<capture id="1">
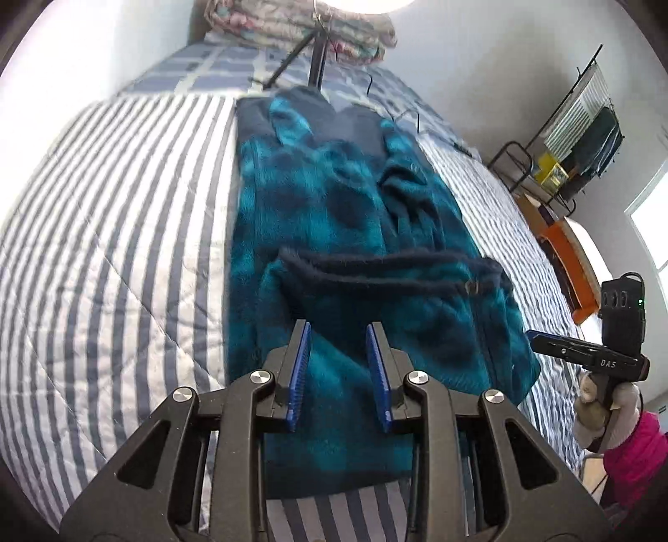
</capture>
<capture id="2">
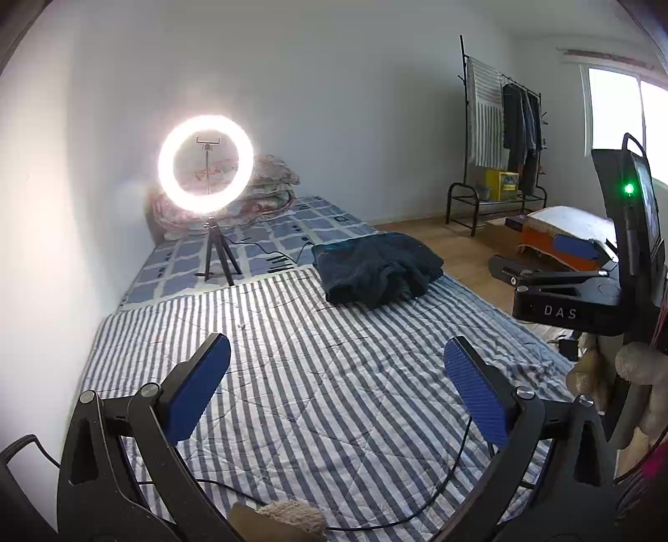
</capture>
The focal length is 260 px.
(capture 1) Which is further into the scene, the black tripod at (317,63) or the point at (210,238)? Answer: Comparing how far the black tripod at (317,63) and the point at (210,238) are from the camera, the farther is the black tripod at (317,63).
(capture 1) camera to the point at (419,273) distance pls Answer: The point at (419,273) lies at roughly 0.18 metres from the camera.
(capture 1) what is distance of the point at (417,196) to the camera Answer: The depth at the point at (417,196) is 0.27 metres.
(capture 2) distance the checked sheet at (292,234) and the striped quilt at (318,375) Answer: The distance separating the checked sheet at (292,234) and the striped quilt at (318,375) is roughly 0.78 metres.
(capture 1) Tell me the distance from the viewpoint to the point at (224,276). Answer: The point at (224,276) has a depth from the camera of 0.19 metres.
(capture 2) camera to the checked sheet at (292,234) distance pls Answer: The estimated depth of the checked sheet at (292,234) from the camera is 1.11 metres.
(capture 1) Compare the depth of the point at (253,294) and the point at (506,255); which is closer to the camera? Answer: Looking at the point at (253,294) and the point at (506,255), the camera sits closer to the point at (253,294).
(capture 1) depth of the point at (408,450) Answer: The photo places the point at (408,450) at a depth of 0.12 metres.
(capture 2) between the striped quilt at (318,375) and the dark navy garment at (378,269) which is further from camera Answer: Of the striped quilt at (318,375) and the dark navy garment at (378,269), the one sitting further away is the dark navy garment.
